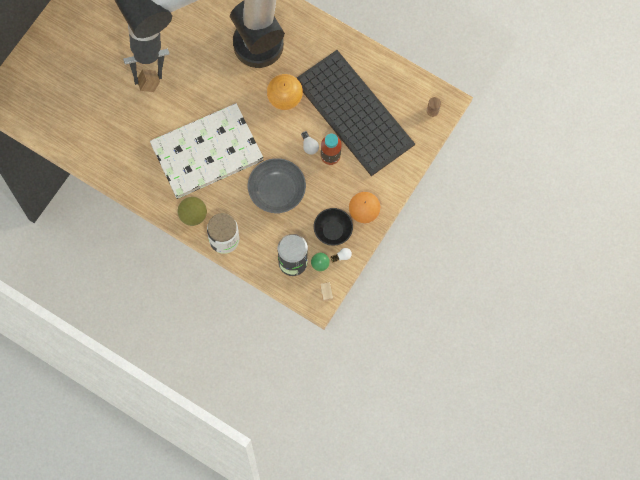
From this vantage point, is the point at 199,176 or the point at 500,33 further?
the point at 500,33

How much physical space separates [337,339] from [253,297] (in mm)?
274

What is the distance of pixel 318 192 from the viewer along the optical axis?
126.37 inches

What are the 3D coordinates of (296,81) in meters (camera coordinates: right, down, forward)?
(-0.055, -0.369, 3.219)

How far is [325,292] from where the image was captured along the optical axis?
10.235ft

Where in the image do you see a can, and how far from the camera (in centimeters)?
[292,254], 303.8 centimeters

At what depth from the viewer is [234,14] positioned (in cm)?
319.0

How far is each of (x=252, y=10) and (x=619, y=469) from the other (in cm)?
173.1

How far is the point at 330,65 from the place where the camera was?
3.285 meters

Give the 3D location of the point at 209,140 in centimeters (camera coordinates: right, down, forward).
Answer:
(-25.8, -23.2, 322.4)

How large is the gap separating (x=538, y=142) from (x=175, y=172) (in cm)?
140.8

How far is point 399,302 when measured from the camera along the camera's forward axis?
403.4 centimetres

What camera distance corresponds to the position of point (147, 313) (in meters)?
4.015

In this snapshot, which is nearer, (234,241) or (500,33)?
(234,241)

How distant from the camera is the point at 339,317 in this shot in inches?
158.20

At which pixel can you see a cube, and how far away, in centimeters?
[148,80], 314.3 centimeters

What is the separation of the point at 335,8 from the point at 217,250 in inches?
55.50

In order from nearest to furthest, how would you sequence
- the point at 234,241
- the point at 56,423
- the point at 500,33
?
1. the point at 234,241
2. the point at 56,423
3. the point at 500,33

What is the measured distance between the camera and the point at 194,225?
3152 mm
